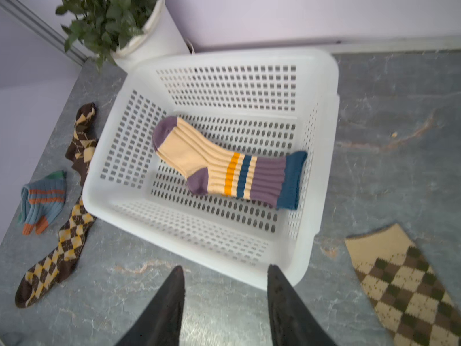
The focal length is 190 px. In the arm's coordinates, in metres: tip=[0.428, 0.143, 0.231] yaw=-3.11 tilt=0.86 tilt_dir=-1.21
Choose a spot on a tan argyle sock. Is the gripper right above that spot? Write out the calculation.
Tan argyle sock: at (410, 298)
Where the gripper would land: (270, 256)
Offset right in the picture ≈ 0.149 m
Offset up in the picture ≈ -0.043 m
Picture right, in the arm's axes = (cos(yaw), sin(yaw)) = (cos(-3.11), sin(-3.11)) = (-1.000, -0.032)
Picture up, in the arm's axes = (-sin(yaw), cos(yaw)) = (0.032, -1.000)
Move = offset right * picture right + offset up * picture up = 0.149 * (-1.000, -0.032) + (-0.043) * (0.032, -1.000) = (-0.150, 0.038) m
Target = tip + move = (0.428, 0.143) + (-0.150, 0.038) = (0.278, 0.181) m
Length of the move = sqrt((-0.150)^2 + 0.038^2) = 0.155 m
Lined up (within 0.02 m)? 0.155 >= 0.02, so no
